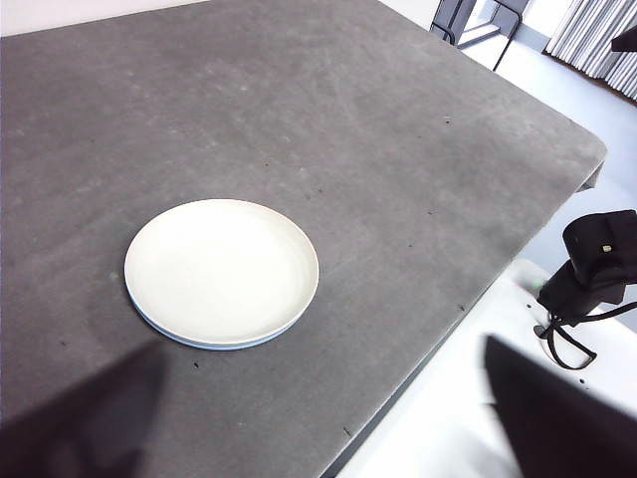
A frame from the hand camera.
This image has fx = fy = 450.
gripper lateral delta to the white plate at (222, 271)	Left: 11.9cm.
